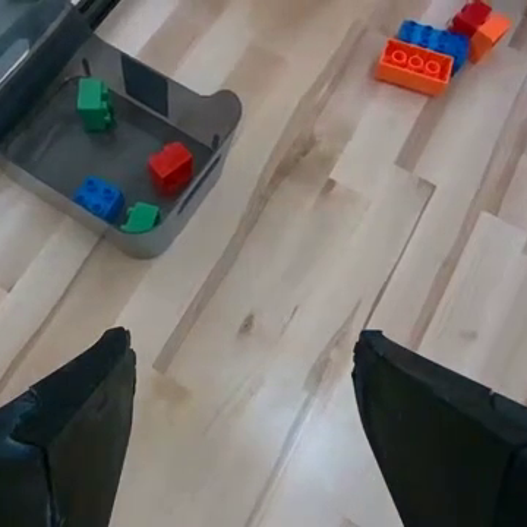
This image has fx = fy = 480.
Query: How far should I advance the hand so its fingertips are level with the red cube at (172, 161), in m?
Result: 0.298m
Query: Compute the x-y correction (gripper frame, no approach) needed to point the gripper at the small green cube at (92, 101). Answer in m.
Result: left: 0.105m; up: 0.051m
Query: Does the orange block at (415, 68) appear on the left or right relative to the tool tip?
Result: right
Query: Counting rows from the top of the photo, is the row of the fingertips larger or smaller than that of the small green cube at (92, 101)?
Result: larger
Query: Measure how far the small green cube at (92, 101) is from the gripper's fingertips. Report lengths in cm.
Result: 35.1cm
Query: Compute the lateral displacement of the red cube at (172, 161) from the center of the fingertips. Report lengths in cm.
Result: left: 3.7cm
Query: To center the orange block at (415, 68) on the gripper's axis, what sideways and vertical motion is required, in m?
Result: right: 0.184m; up: 0.081m
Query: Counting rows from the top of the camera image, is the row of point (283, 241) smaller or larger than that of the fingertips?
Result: smaller
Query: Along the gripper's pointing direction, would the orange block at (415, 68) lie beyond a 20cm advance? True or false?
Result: true
